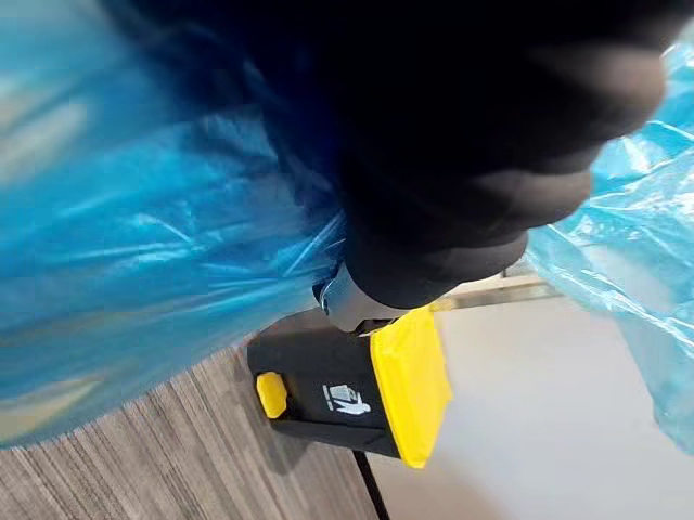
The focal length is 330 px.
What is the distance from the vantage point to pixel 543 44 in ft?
0.136

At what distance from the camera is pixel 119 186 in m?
0.063

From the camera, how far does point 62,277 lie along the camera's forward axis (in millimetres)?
66

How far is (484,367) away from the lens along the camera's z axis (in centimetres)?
90.3

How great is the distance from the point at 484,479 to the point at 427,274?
1.222 m

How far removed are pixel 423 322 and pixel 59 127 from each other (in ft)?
2.469

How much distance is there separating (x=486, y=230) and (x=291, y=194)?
45mm

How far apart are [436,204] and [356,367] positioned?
0.658 m

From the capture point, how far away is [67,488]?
0.523 meters

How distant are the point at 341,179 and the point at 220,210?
28mm

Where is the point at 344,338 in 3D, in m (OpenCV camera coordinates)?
(-0.023, 0.143, 0.680)

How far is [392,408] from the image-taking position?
0.653m

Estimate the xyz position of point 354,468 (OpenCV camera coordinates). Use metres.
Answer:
(-0.004, 0.675, 1.112)

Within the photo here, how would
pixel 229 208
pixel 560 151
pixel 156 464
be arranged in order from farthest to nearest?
pixel 156 464 → pixel 229 208 → pixel 560 151

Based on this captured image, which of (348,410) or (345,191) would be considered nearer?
(345,191)

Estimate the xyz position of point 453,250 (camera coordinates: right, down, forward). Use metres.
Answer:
(0.023, -0.005, 0.077)

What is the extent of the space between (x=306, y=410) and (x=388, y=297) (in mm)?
794

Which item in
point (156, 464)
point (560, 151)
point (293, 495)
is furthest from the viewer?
point (293, 495)

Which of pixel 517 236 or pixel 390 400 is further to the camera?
pixel 390 400

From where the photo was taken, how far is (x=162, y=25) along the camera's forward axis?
0.052m

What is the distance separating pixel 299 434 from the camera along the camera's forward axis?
839 millimetres

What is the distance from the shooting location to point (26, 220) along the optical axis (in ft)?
0.188
